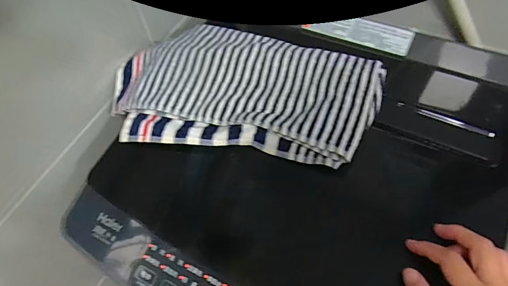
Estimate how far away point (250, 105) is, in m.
0.43
